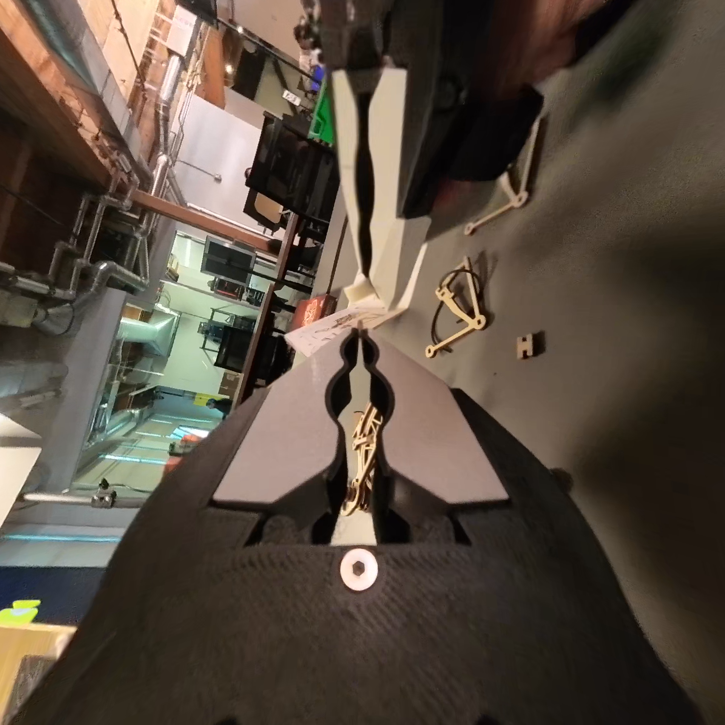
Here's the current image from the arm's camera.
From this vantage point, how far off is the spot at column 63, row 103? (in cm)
318.6cm
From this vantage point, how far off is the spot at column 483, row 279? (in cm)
17.1cm
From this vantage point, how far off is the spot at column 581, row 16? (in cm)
9.1cm
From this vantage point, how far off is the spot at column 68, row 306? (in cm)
379.1cm
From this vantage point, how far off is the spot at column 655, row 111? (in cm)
11.0cm
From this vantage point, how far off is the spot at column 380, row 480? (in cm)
18.6cm
